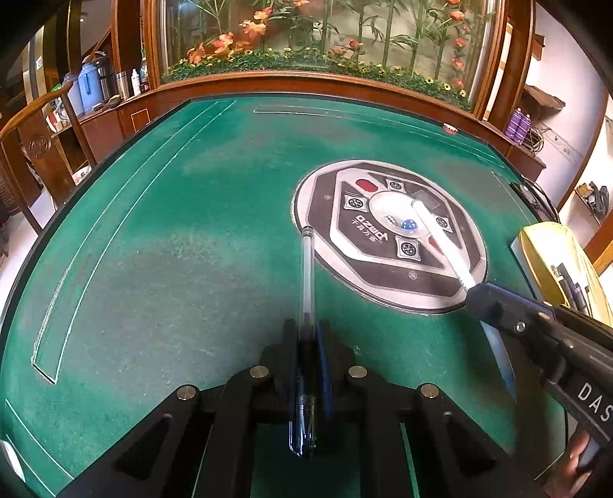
1. Determine whether the spot at (295, 391) is located at a distance greater than 150 mm from the camera.
No
2. the depth at the green table @ (172, 248)? No need to be exact.
Roughly 156 mm from the viewpoint.
3. Please report the distance between the lens and the spot at (271, 359). No need to be exact.
Approximately 87 mm.
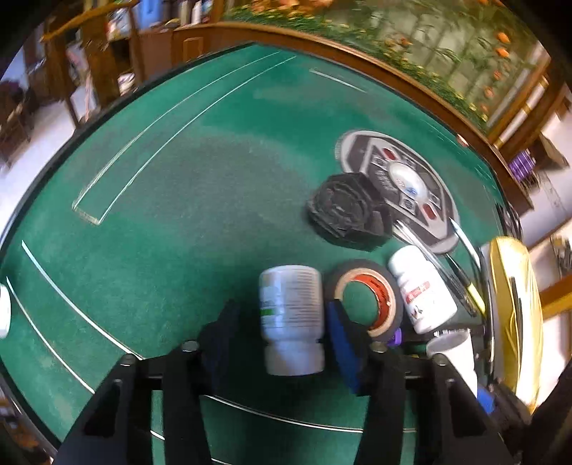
4. Determine whether the green-labelled bottle @ (291, 315) is located at a distance greater than 60 mm from the camera.
Yes
5. the depth at the spot at (205, 99)? No need to be exact.
Roughly 221 mm from the viewpoint.
6. Please report the distance between the lens and the spot at (159, 180). No need to be exact.
Approximately 156 mm.
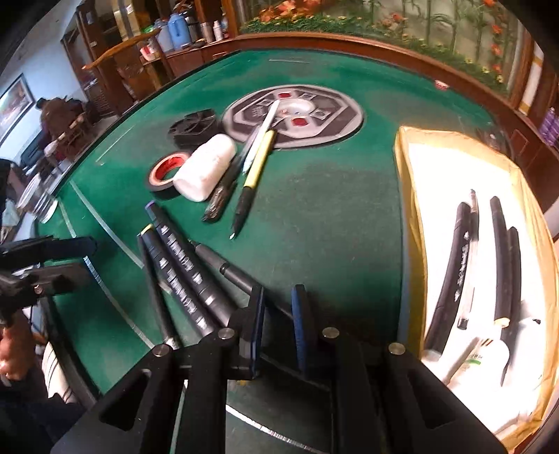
7. Determine whether the grey pen @ (224, 269) is located at a distance greater than 60 mm from the camera.
Yes
8. the depth at the yellow-and-black pen @ (252, 178)? No need to be exact.
Roughly 174 mm from the viewpoint.
9. Please report the distance between the lens and the white bottle @ (206, 168). No need to be exact.
Approximately 156 mm.
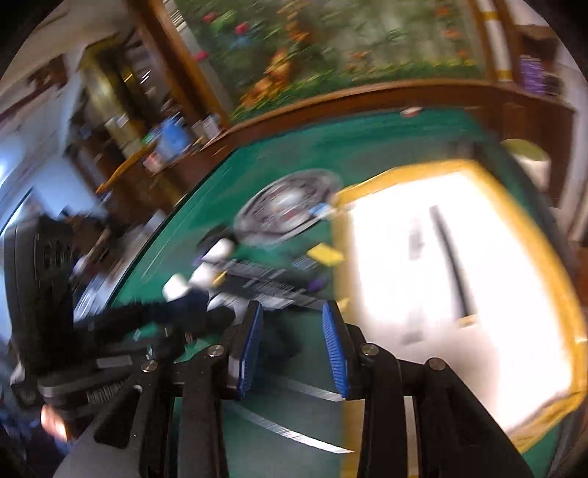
10. Determine whether the pen @ (415, 235) is located at a distance greater than 500 mm from the camera.
No
11. the depth at the marker @ (452, 257)? No need to be exact.
Roughly 180 mm from the viewpoint.
12. Please report the distance between the lens and the spot at (241, 334). No need to be exact.
Approximately 87 mm.
